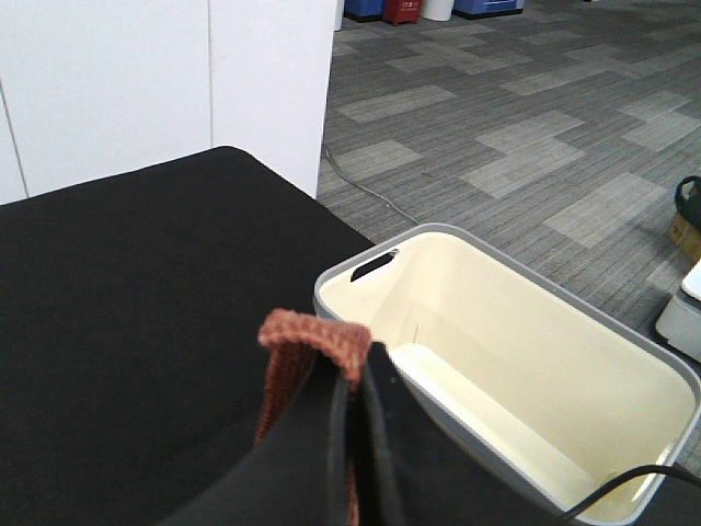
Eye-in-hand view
<question>How far into the scene is point 249,279, counting from the camera? Give it in cm.</question>
<answer>roughly 88.3 cm</answer>
<question>How far is point 240,44 away from point 126,67? Give it in cm.</question>
<answer>roughly 26.7 cm</answer>
<question>distance camera point 36,107
Give it in cm.</question>
<answer>roughly 95.2 cm</answer>
<question>Estimate how far from the lens point 240,44 is. Give it in cm.</question>
<answer>roughly 120.0 cm</answer>
<question>Quick one: depth of point 485,84? Give it in cm.</question>
<answer>roughly 380.6 cm</answer>
